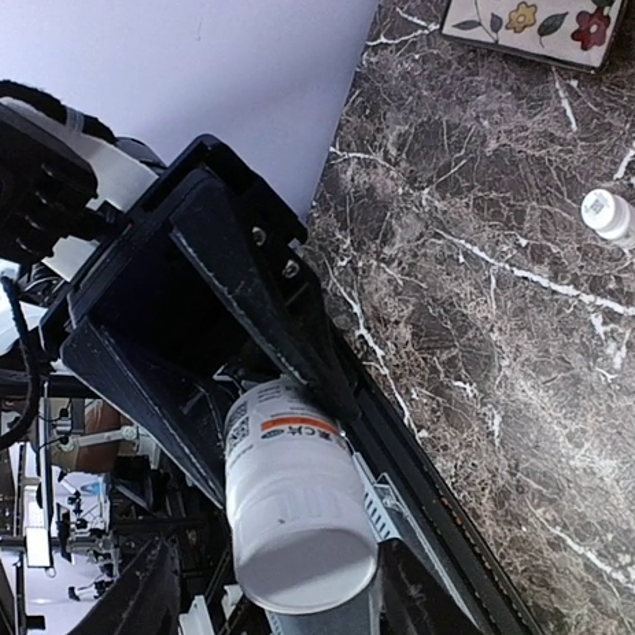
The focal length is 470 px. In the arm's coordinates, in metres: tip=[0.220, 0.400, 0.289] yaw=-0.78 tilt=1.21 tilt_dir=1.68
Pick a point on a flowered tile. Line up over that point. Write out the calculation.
Flowered tile: at (564, 28)
Going straight down, the gripper lands at: (273, 562)
Error right in the image ≈ -0.013 m, after correcting for the viewing angle (in raw pixels, the point is right of the landing spot)
Error up in the image ≈ 0.315 m
Image right, in the arm's axes = (cos(yaw), sin(yaw)) = (cos(-0.78), sin(-0.78)) = (0.711, -0.703)
Image up, in the arm's axes = (-sin(yaw), cos(yaw)) = (0.703, 0.711)
Move = error right × image right + error up × image up = -0.013 × (0.711, -0.703) + 0.315 × (0.703, 0.711) = (0.212, 0.233) m
Goal = tip + move = (0.220, 0.400) + (0.212, 0.233) = (0.432, 0.633) m
Distance to move = √(0.212² + 0.233²) = 0.315 m
Lined up already (within 0.02 m)? 0.315 ≥ 0.02, so no
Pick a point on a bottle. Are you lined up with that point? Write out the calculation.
Bottle: at (619, 222)
Going straight down, the gripper lands at: (273, 562)
Error right in the image ≈ -0.010 m, after correcting for the viewing angle (in raw pixels, the point is right of the landing spot)
Error up in the image ≈ 0.134 m
Image right, in the arm's axes = (cos(yaw), sin(yaw)) = (cos(-0.78), sin(-0.78)) = (0.711, -0.703)
Image up, in the arm's axes = (-sin(yaw), cos(yaw)) = (0.703, 0.711)
Move = error right × image right + error up × image up = -0.010 × (0.711, -0.703) + 0.134 × (0.703, 0.711) = (0.087, 0.102) m
Goal = tip + move = (0.220, 0.400) + (0.087, 0.102) = (0.307, 0.502) m
Distance to move = √(0.087² + 0.102²) = 0.134 m
Lined up (within 0.02 m)? 0.134 ≥ 0.02, so no
